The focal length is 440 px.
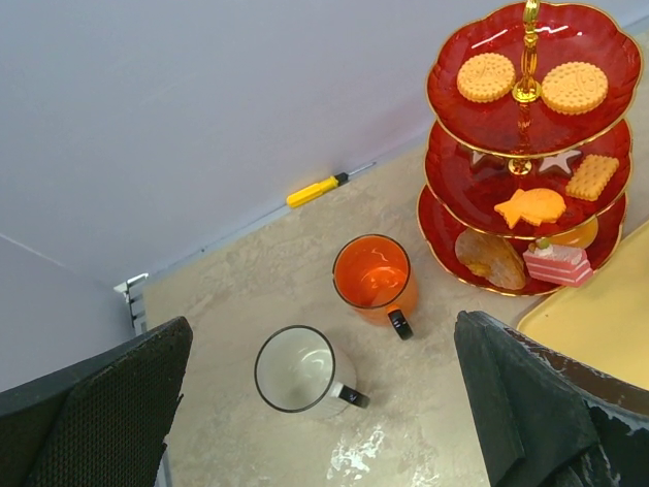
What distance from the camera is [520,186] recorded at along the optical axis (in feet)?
1.428

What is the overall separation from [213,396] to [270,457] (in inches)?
4.42

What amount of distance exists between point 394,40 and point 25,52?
382 mm

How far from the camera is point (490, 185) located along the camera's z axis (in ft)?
1.465

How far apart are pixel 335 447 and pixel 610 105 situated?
16.98 inches

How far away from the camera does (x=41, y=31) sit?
0.413 metres

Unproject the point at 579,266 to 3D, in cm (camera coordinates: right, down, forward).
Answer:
(26.3, 2.4, 43.8)

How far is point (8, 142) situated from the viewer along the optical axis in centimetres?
48.4

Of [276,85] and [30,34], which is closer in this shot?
[30,34]

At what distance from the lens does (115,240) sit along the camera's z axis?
644 millimetres

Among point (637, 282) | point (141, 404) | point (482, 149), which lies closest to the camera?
point (141, 404)

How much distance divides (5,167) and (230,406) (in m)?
0.373

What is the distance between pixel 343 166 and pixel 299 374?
0.308m

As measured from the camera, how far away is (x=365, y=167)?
66.9 centimetres

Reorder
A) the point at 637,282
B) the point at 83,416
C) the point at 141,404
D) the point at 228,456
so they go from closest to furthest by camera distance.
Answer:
the point at 83,416 < the point at 141,404 < the point at 637,282 < the point at 228,456

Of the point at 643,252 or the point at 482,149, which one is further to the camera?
the point at 643,252

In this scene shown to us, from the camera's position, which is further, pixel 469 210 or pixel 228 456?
pixel 228 456

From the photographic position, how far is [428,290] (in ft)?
1.783

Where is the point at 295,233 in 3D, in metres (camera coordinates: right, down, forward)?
(-0.041, -0.014, 0.646)

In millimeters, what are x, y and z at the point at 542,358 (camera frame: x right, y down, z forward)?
(48, 26, 95)

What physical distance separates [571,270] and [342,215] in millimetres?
307

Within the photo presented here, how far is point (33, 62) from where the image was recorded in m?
0.431

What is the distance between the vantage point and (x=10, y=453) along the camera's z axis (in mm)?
70
